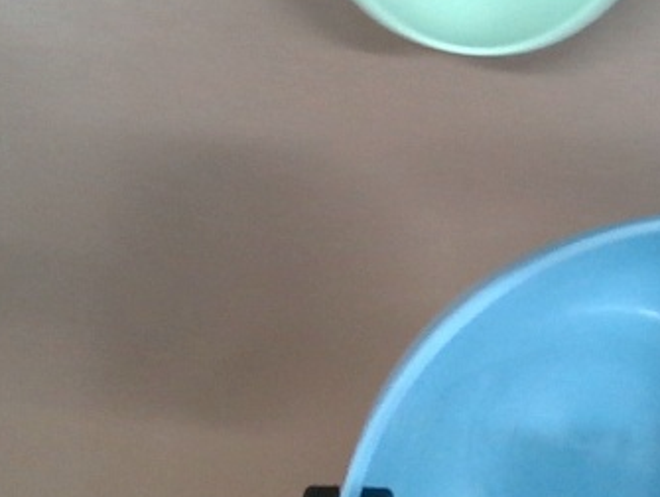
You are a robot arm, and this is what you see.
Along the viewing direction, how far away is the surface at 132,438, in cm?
40.0 cm
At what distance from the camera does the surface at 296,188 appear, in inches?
14.5 in
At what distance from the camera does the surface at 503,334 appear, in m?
0.172 m
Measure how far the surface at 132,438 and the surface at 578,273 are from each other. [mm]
297 mm
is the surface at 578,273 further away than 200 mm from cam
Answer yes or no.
no
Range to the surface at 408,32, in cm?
29.6 cm
